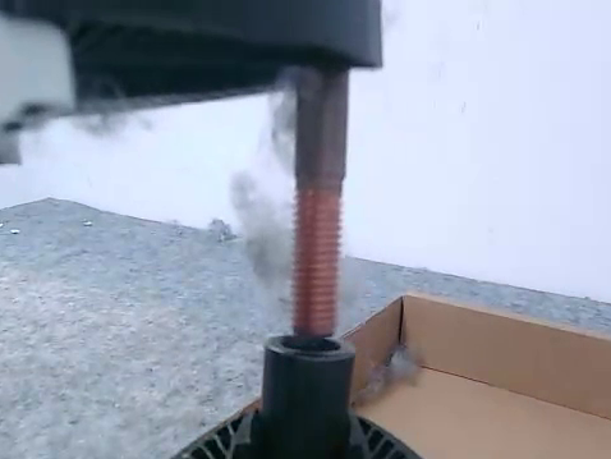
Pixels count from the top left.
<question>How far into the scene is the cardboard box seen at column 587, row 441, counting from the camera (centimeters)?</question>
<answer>Roughly 26.1 centimeters.</answer>
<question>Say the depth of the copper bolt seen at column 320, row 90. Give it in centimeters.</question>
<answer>Its depth is about 10.2 centimeters.</answer>
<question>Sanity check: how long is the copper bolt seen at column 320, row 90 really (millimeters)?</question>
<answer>close to 49 millimeters</answer>
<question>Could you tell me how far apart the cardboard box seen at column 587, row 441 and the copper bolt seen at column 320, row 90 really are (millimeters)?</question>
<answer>The distance is about 220 millimeters.</answer>
